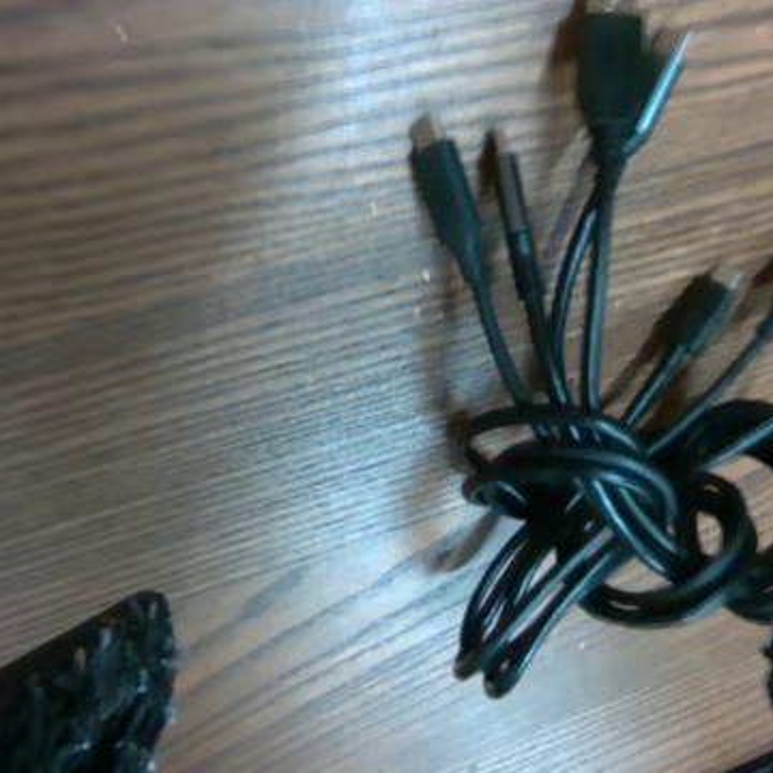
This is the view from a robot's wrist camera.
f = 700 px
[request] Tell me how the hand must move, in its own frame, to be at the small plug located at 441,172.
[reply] 0.010 m left, 0.045 m up, 0.104 m forward
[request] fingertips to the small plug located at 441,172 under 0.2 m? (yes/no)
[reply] yes
